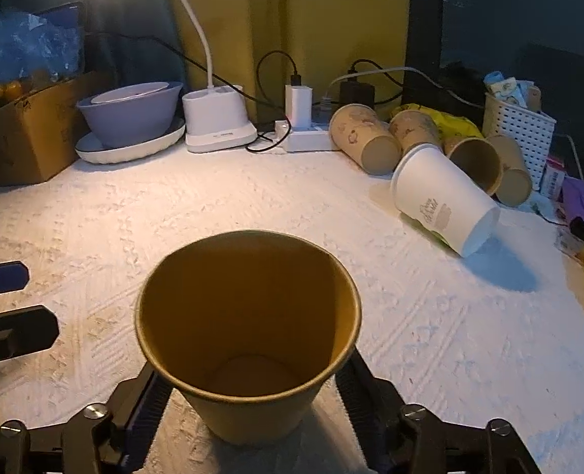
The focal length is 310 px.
Prompt: How much distance lies between the surface at (439, 131) and the surface at (31, 360), point to point?
Options: 91.6cm | 15.3cm | 50.4cm | 27.8cm
Response: 50.4cm

Prompt: Let me know the depth of the surface at (31, 360).
Options: 26.2cm | 50.6cm | 13.6cm | 7.0cm
Response: 13.6cm

Prompt: From where this photo was taken, how far away is the surface at (7, 235)?
Options: 50.8cm | 23.8cm
Response: 23.8cm

Prompt: For the log: distance between the surface at (208, 76) and the surface at (103, 329)?
Options: 58.0cm | 26.0cm | 38.8cm
Response: 38.8cm

Prompt: Range to the surface at (310, 129)?
Options: 27.9cm | 41.2cm
Response: 41.2cm

